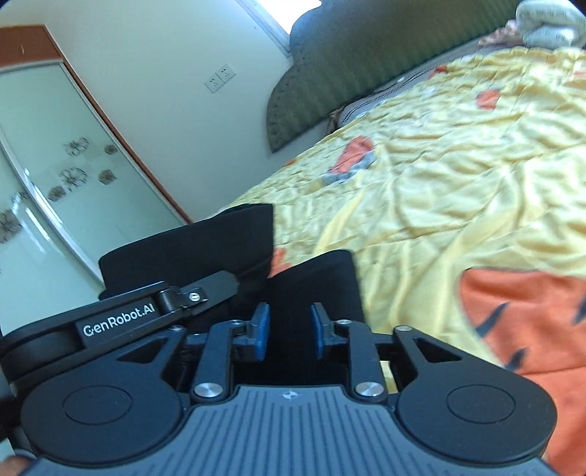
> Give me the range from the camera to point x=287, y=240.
14.3 inches
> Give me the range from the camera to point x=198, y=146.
60.3 inches
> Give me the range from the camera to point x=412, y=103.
19.8 inches
